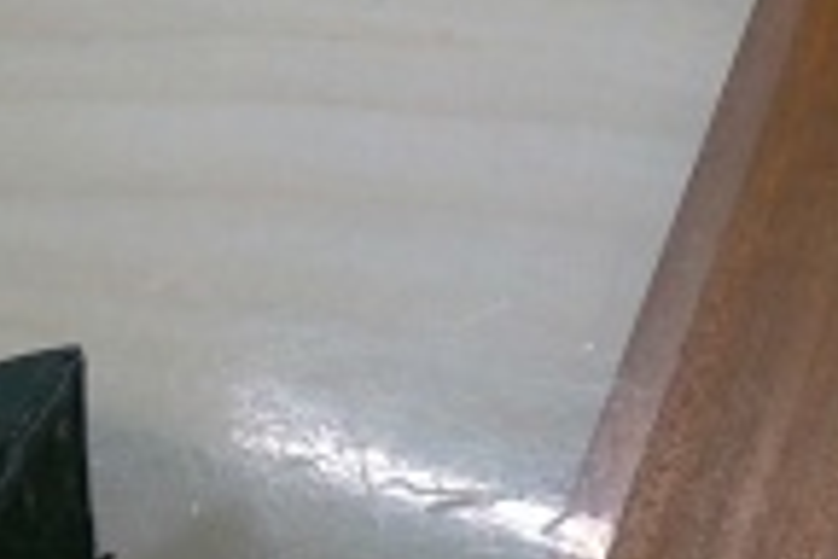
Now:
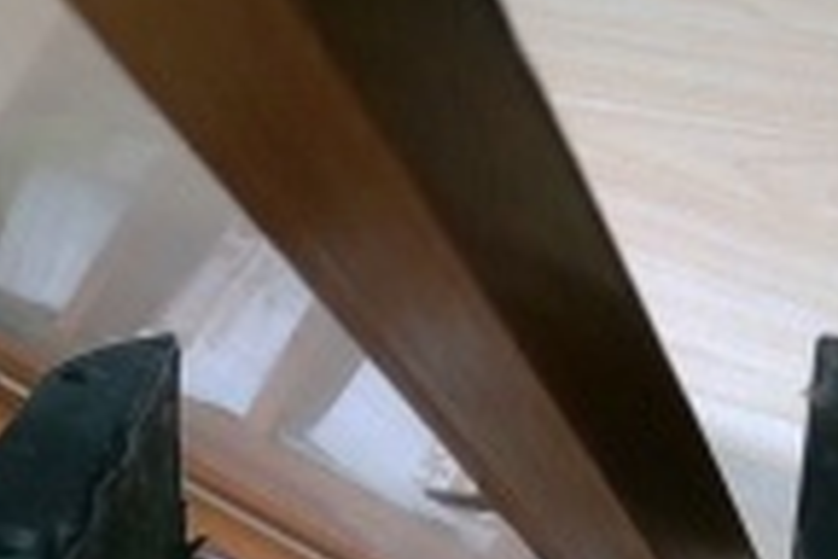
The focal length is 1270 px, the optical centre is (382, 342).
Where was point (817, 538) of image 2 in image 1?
on the gripper
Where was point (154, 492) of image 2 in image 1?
on the gripper
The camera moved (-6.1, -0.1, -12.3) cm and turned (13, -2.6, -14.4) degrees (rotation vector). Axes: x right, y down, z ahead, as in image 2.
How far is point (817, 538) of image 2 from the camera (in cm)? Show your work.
Same point in image 1: it moves with the camera, so can't triangulate
Estimated depth ≈ 9.4 cm
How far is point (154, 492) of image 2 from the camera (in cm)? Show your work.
Same point in image 1: it moves with the camera, so can't triangulate
Estimated depth ≈ 8.8 cm
